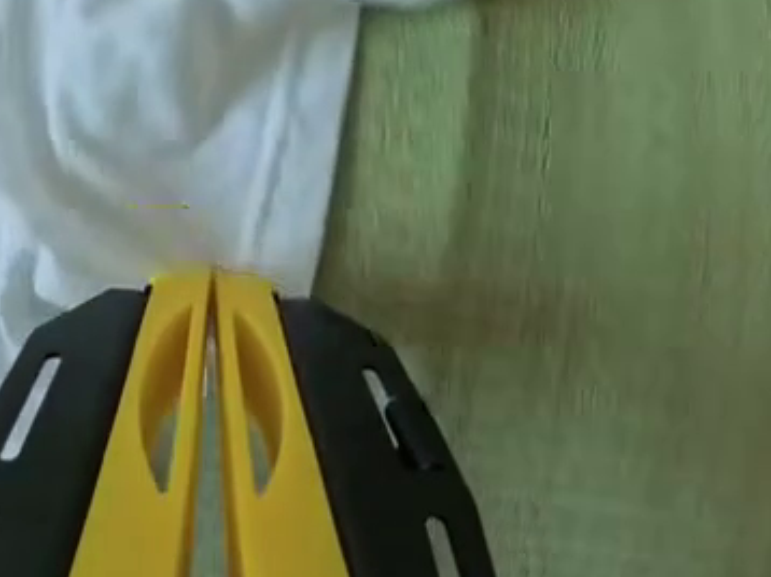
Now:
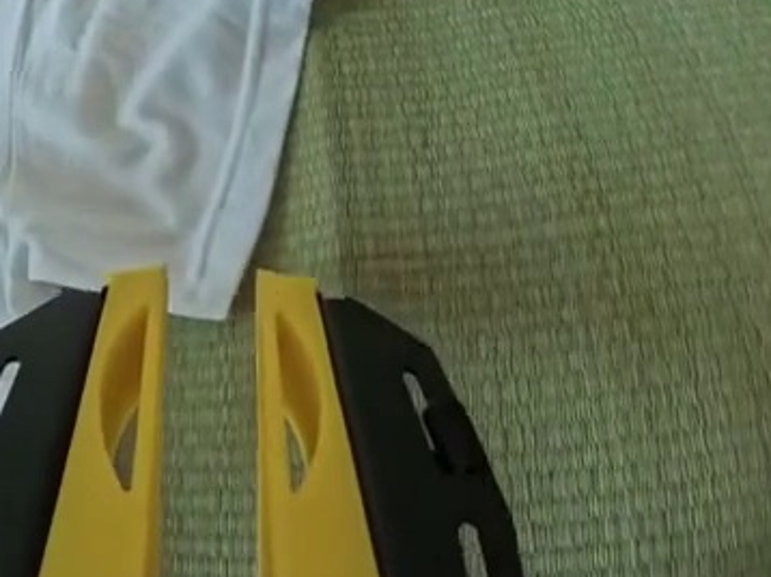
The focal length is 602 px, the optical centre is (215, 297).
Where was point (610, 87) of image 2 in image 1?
[742, 346]
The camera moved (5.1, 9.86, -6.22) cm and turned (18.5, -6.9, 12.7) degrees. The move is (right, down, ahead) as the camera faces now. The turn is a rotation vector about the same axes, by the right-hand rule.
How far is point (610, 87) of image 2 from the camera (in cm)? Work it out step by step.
In image 1: (742, 346)
Lens distortion: too large to triangulate
Depth ≈ 18.9 cm
